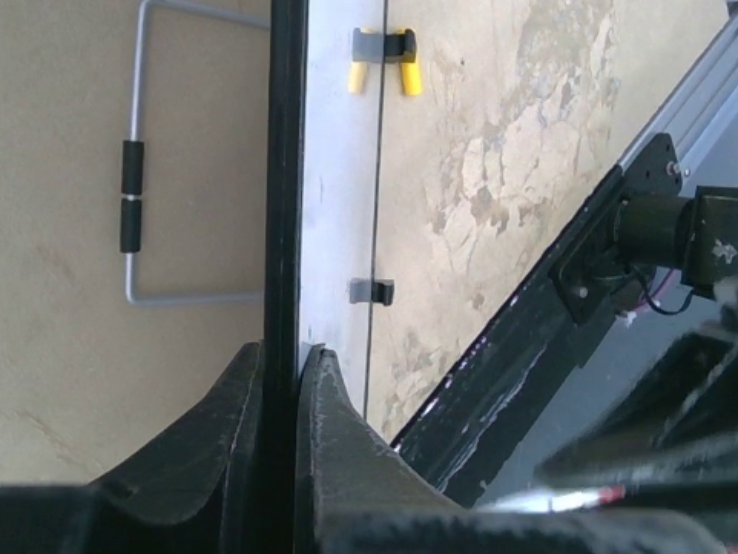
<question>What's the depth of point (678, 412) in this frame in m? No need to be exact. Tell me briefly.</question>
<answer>Seen from the camera, point (678, 412) lies at a depth of 0.23 m.</answer>
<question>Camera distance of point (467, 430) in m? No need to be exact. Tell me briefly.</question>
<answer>In this image, the depth of point (467, 430) is roughly 0.53 m.</answer>
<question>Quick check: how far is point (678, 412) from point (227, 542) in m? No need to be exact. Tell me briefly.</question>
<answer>The 3D distance between point (678, 412) and point (227, 542) comes to 0.20 m.</answer>
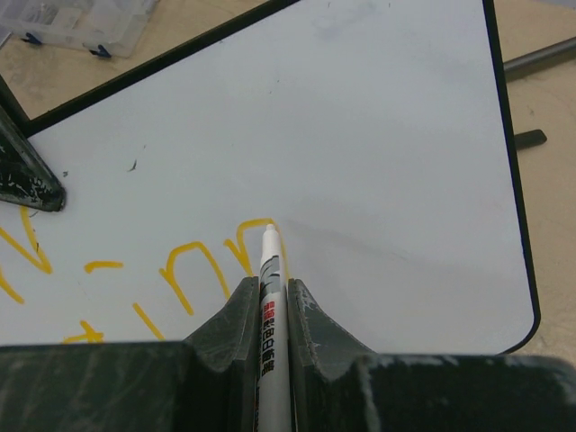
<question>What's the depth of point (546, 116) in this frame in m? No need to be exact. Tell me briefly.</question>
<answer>Seen from the camera, point (546, 116) lies at a depth of 0.39 m.</answer>
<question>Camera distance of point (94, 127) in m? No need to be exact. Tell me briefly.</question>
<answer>In this image, the depth of point (94, 127) is roughly 0.17 m.</answer>
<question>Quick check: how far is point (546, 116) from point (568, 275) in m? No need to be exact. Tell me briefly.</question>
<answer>The 3D distance between point (546, 116) and point (568, 275) comes to 0.16 m.</answer>
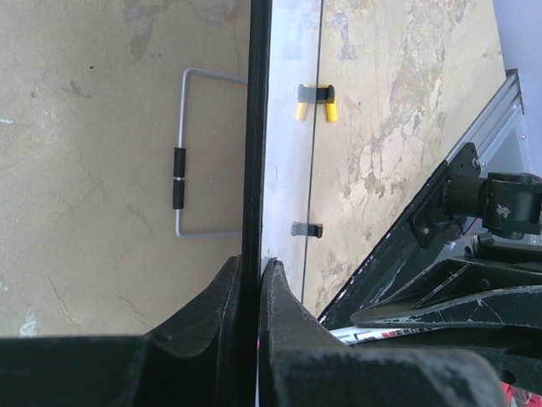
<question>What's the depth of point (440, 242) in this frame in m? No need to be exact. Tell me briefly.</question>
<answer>Seen from the camera, point (440, 242) lies at a depth of 0.61 m.</answer>
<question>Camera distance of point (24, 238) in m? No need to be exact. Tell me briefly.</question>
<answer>In this image, the depth of point (24, 238) is roughly 0.27 m.</answer>
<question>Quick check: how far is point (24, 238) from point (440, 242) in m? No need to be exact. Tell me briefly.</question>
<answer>The 3D distance between point (24, 238) and point (440, 242) comes to 0.58 m.</answer>
